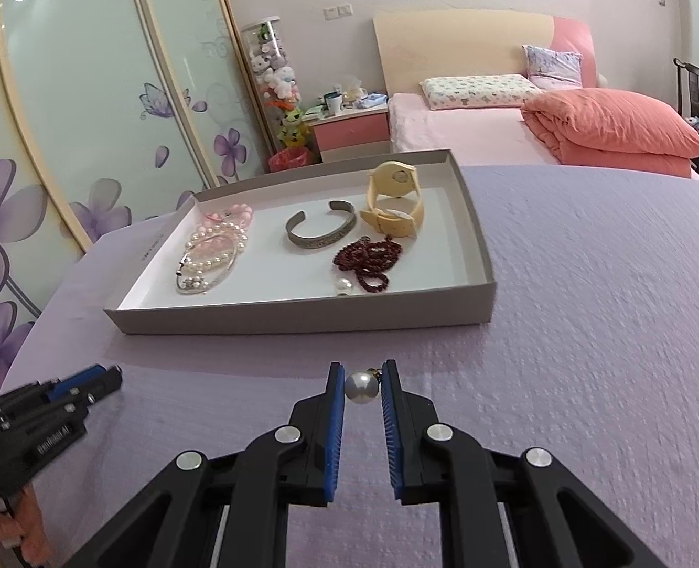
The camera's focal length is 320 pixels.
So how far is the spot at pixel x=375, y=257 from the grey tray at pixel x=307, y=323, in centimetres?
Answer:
Around 8 centimetres, point to point.
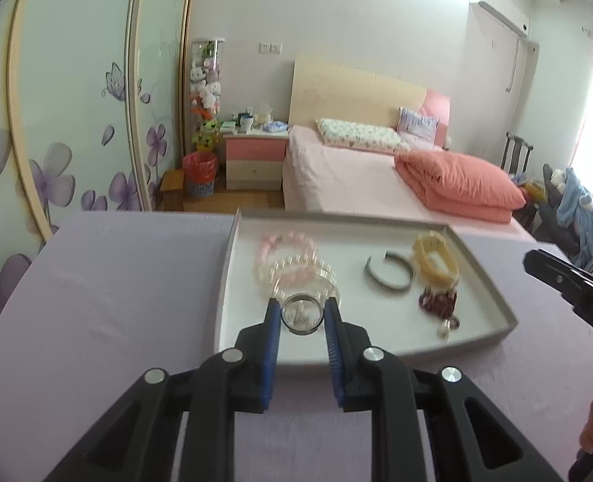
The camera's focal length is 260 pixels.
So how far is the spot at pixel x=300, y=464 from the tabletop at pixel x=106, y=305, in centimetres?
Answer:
Around 24 centimetres, point to point.
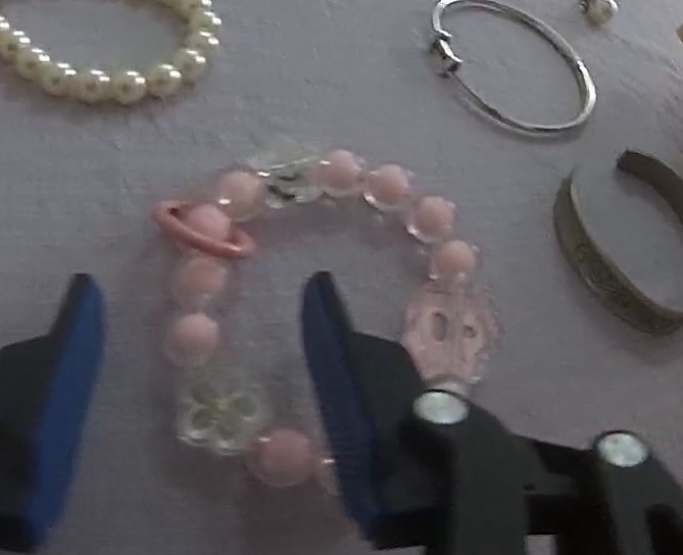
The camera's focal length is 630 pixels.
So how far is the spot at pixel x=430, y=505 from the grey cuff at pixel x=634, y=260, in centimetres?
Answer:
Around 14 centimetres, point to point.
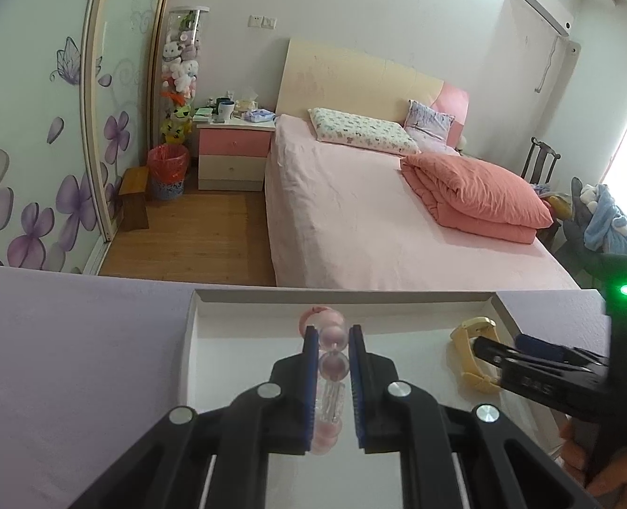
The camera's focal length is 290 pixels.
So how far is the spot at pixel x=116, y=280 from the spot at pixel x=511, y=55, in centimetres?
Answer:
Around 303 centimetres, point to point.
